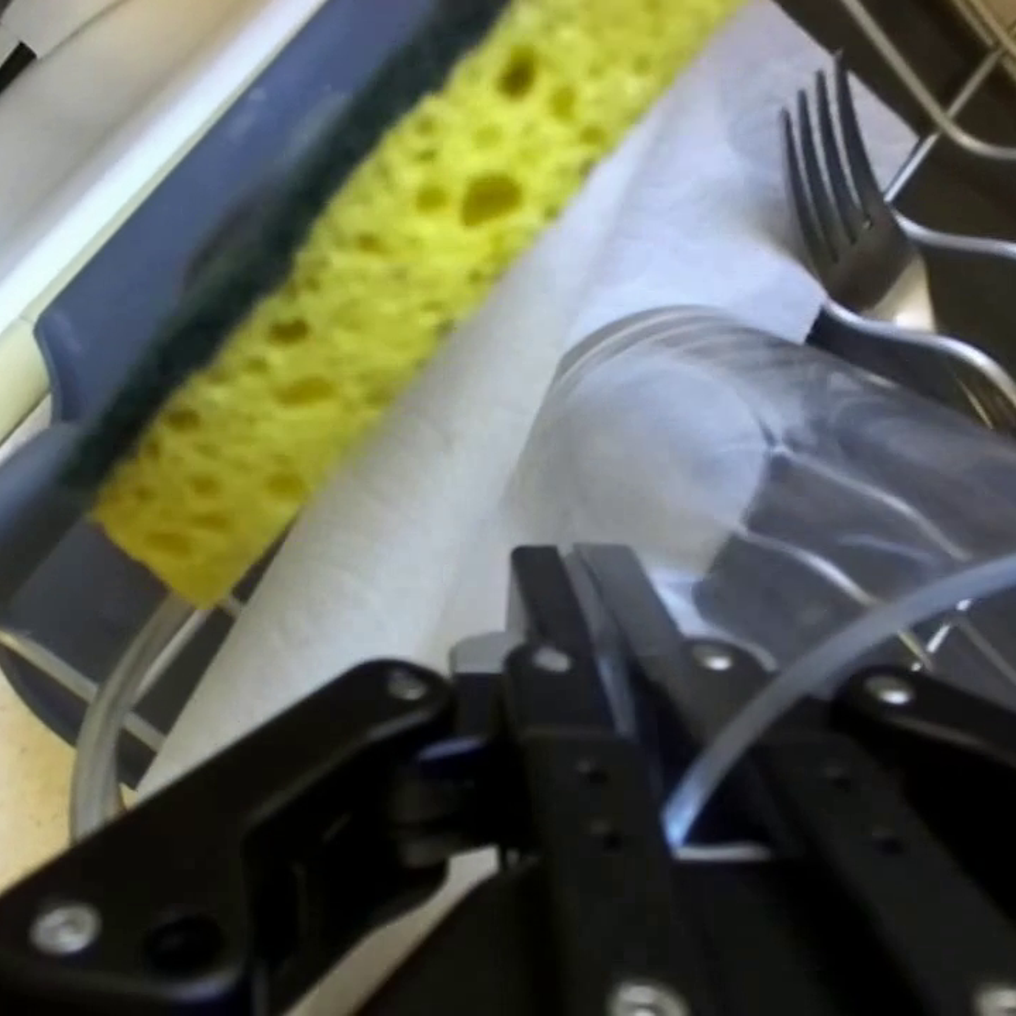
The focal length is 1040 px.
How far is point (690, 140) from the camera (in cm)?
24.8
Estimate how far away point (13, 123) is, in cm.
40.8
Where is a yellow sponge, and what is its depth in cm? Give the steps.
Pixel: (466, 181)
Edge pixels: (338, 195), (471, 310)
Size in the image = √((471 - 338)² + (310 - 195)²) = 176 px
Real size ≈ 1.6 cm
Depth = focal length × real size / size in the image = 1040 × 1.6 / 176 = 9.5 cm
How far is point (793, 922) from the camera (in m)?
0.09
